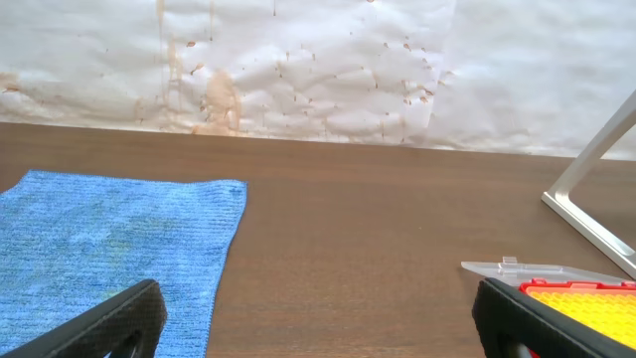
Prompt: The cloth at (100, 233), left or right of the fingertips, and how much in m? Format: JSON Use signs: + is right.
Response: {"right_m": -0.242}

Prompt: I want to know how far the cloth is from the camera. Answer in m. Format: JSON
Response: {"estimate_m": 0.348}

